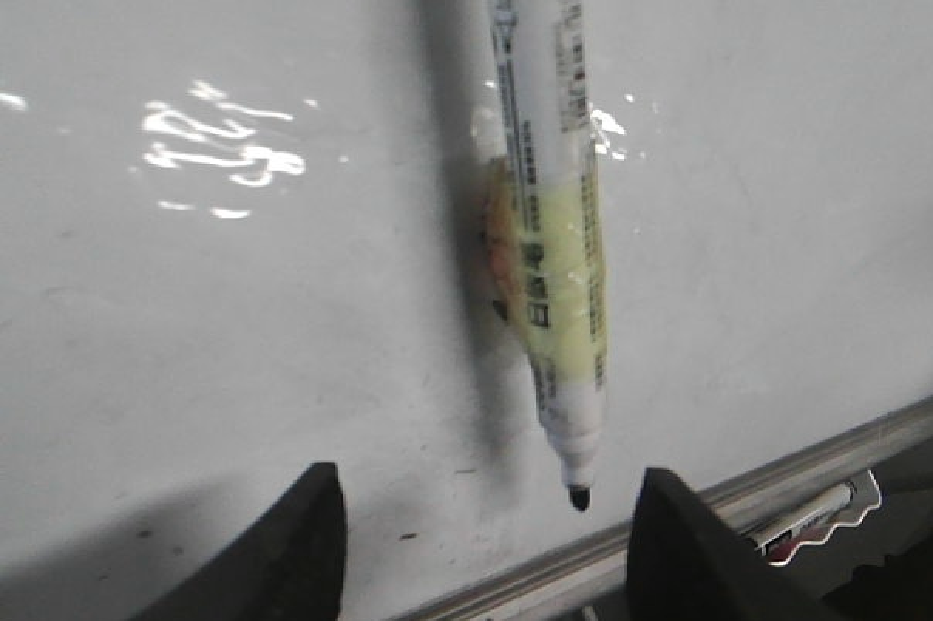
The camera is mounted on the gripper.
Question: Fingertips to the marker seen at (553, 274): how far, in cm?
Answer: 5.1

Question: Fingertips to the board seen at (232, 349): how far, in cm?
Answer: 5.4

